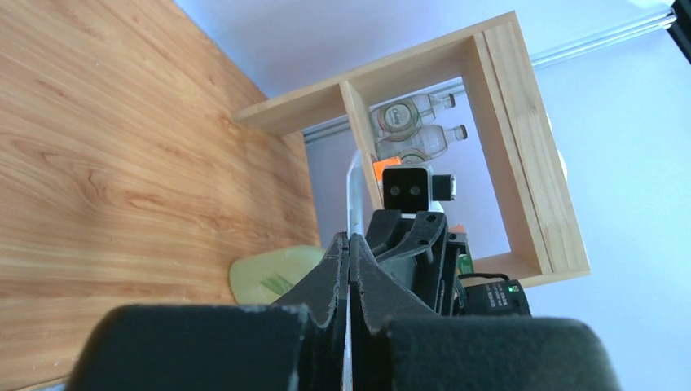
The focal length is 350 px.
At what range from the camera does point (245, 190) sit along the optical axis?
0.594 m

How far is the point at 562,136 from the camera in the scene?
81.8cm

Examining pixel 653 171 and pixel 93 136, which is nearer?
pixel 93 136

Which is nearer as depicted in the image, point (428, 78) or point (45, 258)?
point (45, 258)

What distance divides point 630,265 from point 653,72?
444mm

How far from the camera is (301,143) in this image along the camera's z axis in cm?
94.1

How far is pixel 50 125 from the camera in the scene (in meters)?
0.302

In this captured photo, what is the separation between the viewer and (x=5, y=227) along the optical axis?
0.252m

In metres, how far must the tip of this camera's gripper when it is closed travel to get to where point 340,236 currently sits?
0.011

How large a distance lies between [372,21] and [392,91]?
14.4cm

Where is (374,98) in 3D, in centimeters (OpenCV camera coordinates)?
(4.3, -19.2, 67.0)

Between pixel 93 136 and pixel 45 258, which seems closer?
pixel 45 258

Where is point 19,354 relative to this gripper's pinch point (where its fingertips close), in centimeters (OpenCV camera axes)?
(-22.7, 8.9, 9.0)

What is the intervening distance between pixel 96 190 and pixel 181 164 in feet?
0.440

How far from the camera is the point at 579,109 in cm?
81.8

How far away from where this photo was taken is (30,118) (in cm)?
28.9

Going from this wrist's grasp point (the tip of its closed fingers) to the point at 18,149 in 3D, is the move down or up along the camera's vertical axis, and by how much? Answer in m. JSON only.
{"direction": "up", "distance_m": 0.056}

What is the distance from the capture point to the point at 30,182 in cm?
27.4

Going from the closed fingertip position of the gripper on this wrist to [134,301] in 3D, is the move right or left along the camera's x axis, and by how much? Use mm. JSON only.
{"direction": "left", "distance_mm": 207}

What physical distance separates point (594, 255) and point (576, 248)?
348 millimetres

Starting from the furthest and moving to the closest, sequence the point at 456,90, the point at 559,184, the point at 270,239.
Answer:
the point at 456,90 > the point at 270,239 > the point at 559,184

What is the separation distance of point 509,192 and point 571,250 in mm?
121

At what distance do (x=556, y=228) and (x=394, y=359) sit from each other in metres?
0.557

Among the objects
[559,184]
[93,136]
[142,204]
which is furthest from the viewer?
[559,184]

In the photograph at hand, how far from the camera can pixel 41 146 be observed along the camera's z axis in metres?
0.290

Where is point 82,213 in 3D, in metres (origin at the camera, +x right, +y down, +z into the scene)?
(-0.238, 0.013, 0.309)

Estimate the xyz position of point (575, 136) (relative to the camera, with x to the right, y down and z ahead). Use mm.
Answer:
(520, -146, 812)
